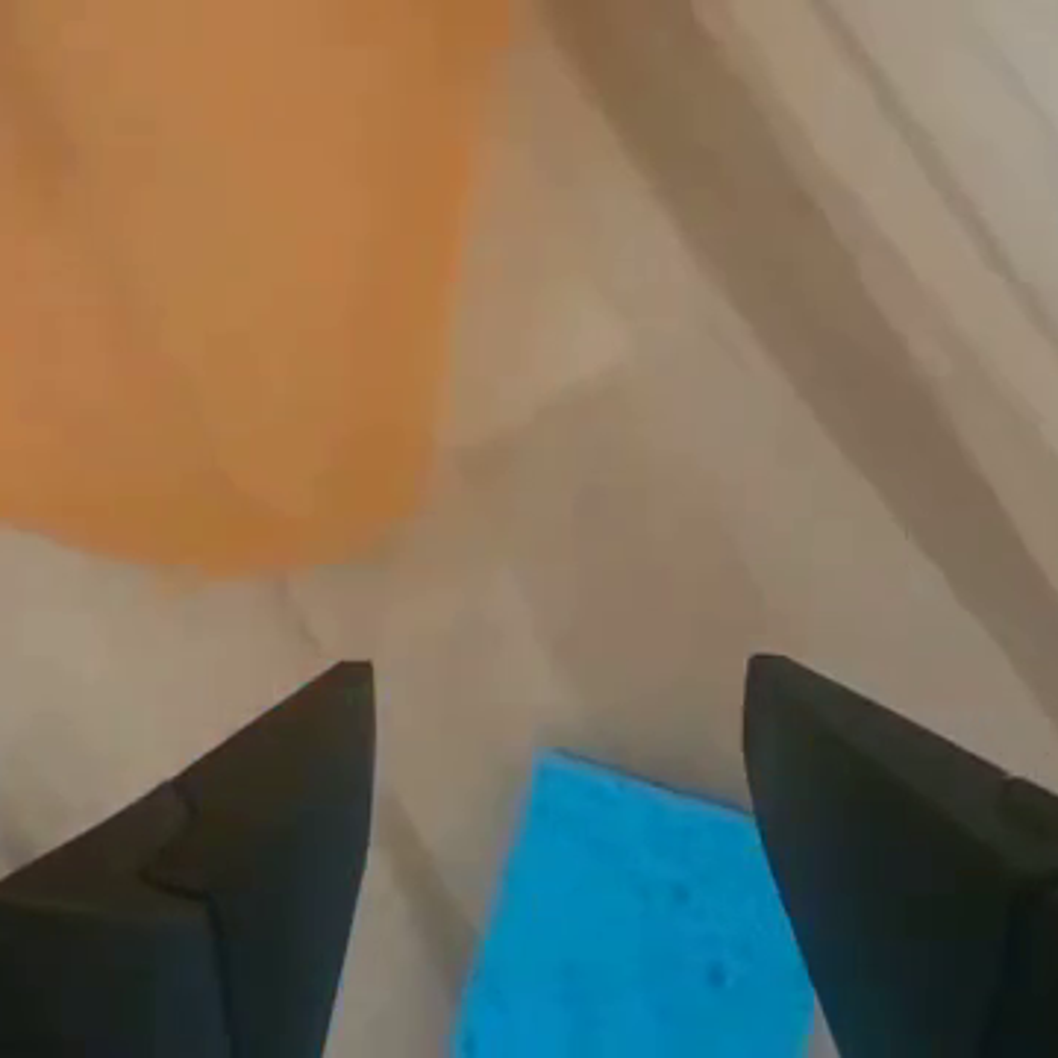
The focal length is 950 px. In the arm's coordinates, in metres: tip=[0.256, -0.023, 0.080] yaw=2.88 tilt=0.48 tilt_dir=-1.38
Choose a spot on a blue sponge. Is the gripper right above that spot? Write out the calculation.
Blue sponge: at (639, 953)
Going straight down, the gripper lands at: (626, 654)
Gap right in the image: about 0.003 m
Gap up in the image: about -0.054 m
Image right, in the arm's axes = (cos(yaw), sin(yaw)) = (cos(2.88), sin(2.88)) = (-0.966, 0.259)
Image up, in the arm's axes = (-sin(yaw), cos(yaw)) = (-0.259, -0.966)
Move = gap right * image right + gap up * image up = 0.003 * (-0.966, 0.259) + (-0.054) * (-0.259, -0.966) = (0.011, 0.053) m
Target = tip + move = (0.256, -0.023) + (0.011, 0.053) = (0.267, 0.030) m
Length of the move = sqrt(0.011^2 + 0.053^2) = 0.054 m
Lined up (within 0.02 m)? 0.054 >= 0.02, so no
